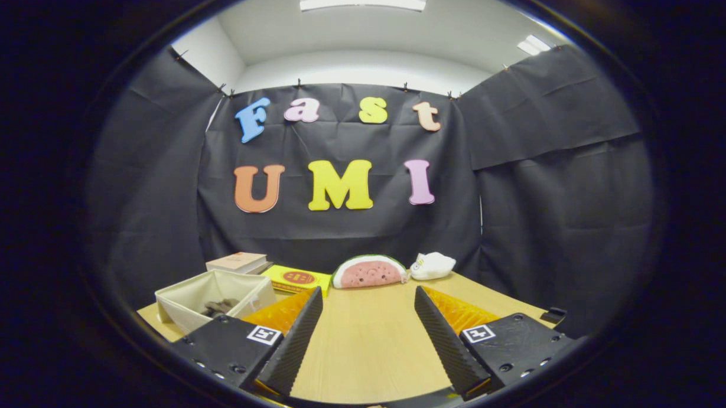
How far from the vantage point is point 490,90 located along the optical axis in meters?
0.798

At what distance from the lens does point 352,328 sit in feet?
1.302

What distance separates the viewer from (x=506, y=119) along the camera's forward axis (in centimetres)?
74.9

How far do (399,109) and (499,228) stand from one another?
3.656 ft

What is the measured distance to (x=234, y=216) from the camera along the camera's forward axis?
37.79 inches

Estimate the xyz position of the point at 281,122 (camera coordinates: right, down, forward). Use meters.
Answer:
(-0.557, -0.624, 1.086)

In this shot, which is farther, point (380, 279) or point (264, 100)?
point (264, 100)

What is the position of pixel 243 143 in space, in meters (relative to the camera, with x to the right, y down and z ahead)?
(-0.833, -0.476, 1.055)

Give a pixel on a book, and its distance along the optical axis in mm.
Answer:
[238,263], 619 mm

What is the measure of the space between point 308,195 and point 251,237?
1.478 feet

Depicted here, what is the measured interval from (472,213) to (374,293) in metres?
0.834

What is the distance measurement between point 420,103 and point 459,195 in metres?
0.815

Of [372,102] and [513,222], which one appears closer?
[513,222]

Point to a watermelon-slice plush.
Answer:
[368,272]

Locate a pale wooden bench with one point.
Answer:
(368, 354)

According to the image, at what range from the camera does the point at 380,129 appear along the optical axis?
1.134m

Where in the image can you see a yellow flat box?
(298, 278)

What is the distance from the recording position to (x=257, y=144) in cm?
106.1

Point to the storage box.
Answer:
[211,298]

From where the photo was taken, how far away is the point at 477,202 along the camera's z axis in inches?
41.89

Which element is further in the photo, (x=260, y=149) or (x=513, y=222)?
(x=260, y=149)

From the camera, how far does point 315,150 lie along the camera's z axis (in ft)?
3.525
